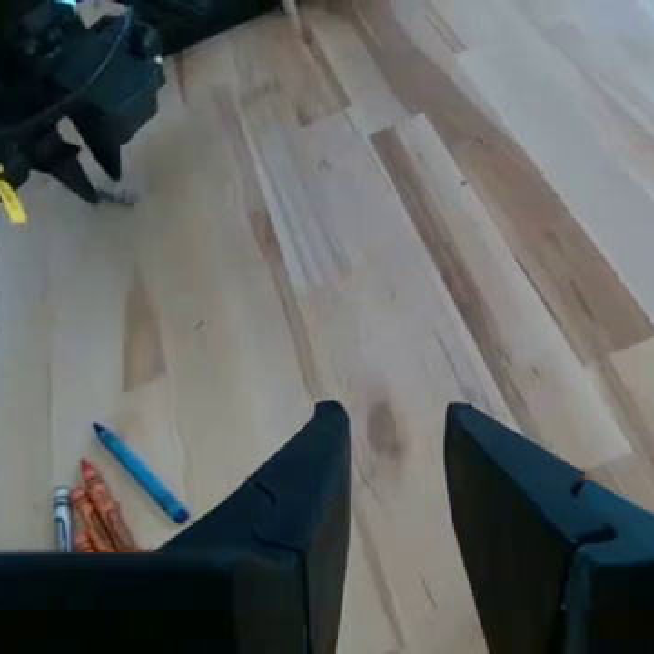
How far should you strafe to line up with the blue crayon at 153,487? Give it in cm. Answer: left 12.1 centimeters
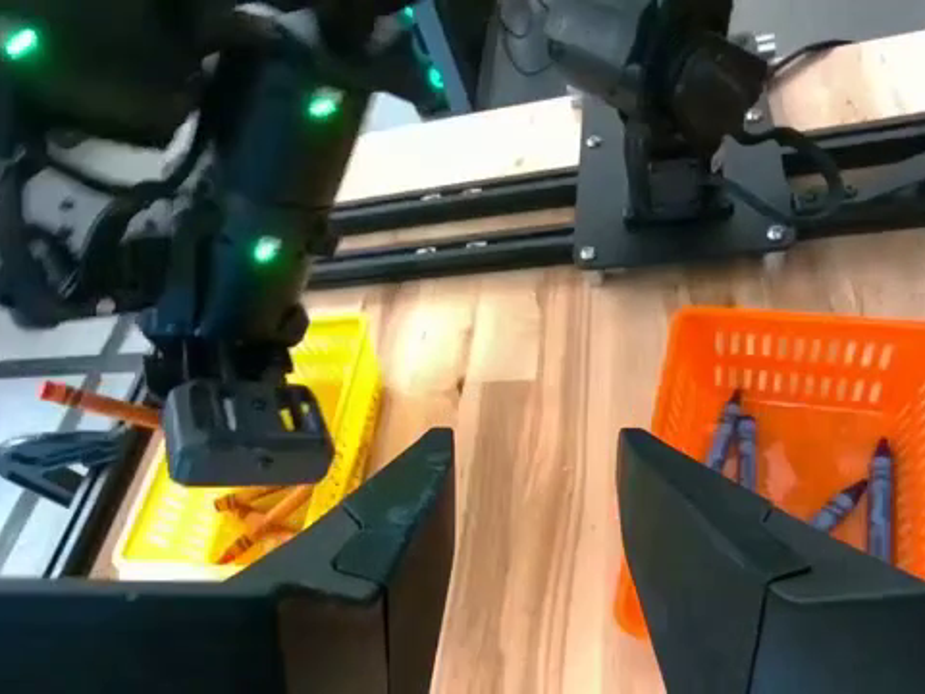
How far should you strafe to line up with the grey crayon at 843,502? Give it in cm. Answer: right 15.0 centimeters
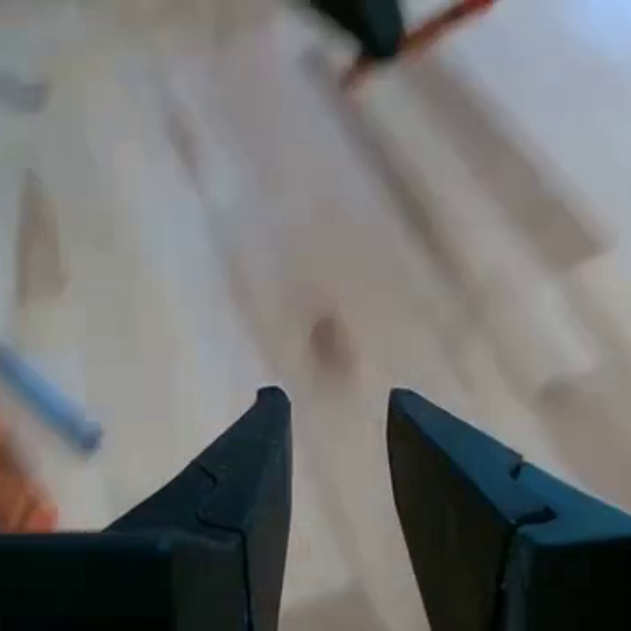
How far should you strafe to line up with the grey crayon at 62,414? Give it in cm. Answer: left 12.1 centimeters
